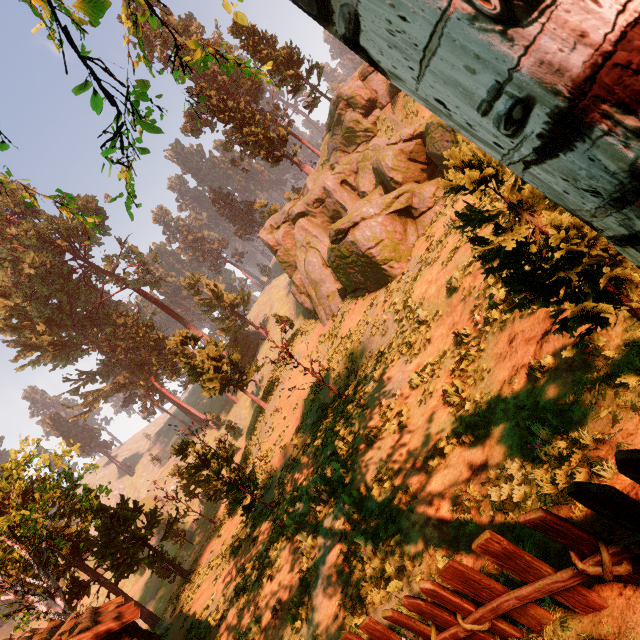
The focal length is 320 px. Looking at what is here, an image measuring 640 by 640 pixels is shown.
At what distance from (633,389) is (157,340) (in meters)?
57.8

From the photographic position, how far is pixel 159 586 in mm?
33250

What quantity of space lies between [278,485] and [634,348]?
56.0ft

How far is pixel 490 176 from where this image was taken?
3.36 m

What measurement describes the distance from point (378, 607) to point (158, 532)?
2080 inches

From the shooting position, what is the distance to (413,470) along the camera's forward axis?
8.17m

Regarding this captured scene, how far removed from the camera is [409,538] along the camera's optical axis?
6730mm

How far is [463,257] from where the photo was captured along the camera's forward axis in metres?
12.6

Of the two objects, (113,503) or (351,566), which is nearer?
(351,566)

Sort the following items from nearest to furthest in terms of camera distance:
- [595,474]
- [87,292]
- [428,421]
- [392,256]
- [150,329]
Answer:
[595,474], [428,421], [392,256], [150,329], [87,292]

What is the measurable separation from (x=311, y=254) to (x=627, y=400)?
91.0 ft

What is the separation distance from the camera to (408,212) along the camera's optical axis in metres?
20.6

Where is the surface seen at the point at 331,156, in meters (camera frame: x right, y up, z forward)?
(1.17, 16.65, 32.59)

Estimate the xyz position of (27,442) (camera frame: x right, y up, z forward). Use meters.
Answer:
(-13.28, -5.56, 14.53)

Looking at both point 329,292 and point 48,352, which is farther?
point 48,352

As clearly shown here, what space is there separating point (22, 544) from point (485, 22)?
73.8ft

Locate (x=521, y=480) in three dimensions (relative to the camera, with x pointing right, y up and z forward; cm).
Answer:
(319, -254, 507)

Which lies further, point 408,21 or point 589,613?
point 589,613

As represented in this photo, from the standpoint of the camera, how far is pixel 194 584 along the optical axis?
61.4ft

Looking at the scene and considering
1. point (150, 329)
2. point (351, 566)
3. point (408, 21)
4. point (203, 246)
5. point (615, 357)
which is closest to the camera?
point (408, 21)

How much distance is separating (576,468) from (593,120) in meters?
4.85

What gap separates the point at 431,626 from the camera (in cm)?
402

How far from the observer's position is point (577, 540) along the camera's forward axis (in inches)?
110
